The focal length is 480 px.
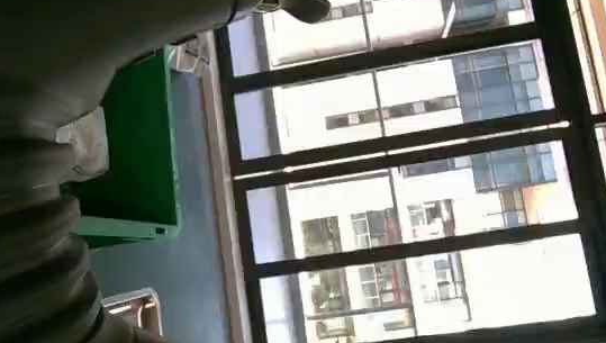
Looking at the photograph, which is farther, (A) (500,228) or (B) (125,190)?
(A) (500,228)

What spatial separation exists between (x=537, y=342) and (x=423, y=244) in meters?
0.841

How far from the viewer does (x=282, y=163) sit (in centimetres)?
318.5

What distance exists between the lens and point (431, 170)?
2.958 meters

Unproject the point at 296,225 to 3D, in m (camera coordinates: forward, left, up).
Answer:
(3.117, 0.038, -0.345)

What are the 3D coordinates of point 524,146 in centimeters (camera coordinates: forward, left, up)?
(283.7, -134.9, 15.1)

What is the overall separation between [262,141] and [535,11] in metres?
1.916

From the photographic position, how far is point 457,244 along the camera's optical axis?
2865mm

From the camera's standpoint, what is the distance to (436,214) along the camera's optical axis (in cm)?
292.0

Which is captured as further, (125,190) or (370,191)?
(370,191)

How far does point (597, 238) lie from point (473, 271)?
73.0 cm

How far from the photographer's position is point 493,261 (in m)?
2.818

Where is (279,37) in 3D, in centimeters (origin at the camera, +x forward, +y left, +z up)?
(328.8, 15.6, 91.2)

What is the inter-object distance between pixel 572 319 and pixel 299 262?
1.647 metres

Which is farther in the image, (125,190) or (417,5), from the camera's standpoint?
(417,5)

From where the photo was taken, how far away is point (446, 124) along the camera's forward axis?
9.689ft

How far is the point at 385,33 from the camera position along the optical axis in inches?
122.26

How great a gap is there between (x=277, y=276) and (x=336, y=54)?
1497 mm

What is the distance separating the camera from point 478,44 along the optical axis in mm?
2944

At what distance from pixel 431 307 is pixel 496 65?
60.85 inches

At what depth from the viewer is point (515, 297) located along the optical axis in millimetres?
2763
